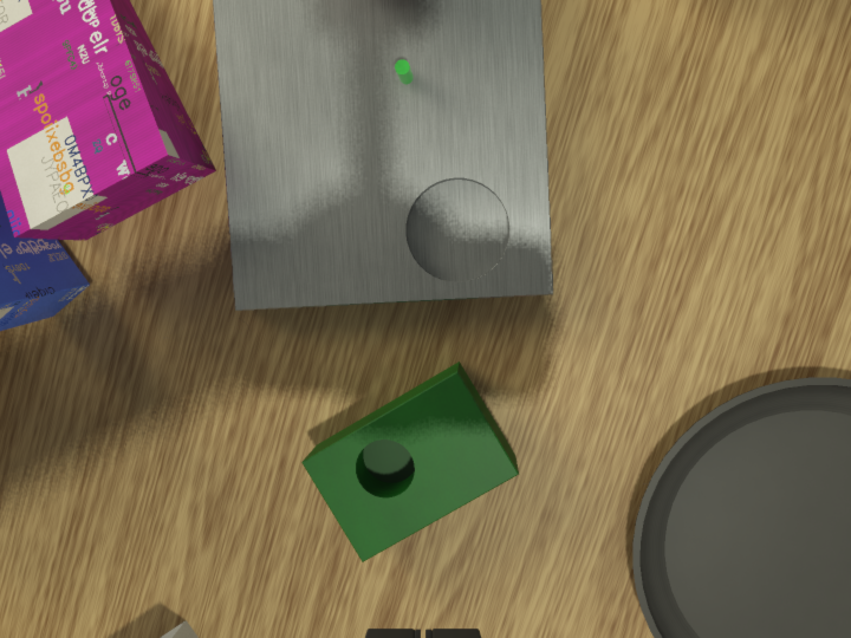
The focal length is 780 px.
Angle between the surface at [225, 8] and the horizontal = 0 degrees
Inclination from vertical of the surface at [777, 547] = 90 degrees
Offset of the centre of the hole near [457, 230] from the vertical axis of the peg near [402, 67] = 7 cm
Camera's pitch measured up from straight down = 6 degrees
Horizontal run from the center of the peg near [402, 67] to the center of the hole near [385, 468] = 16 cm
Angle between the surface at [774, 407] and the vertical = 68 degrees
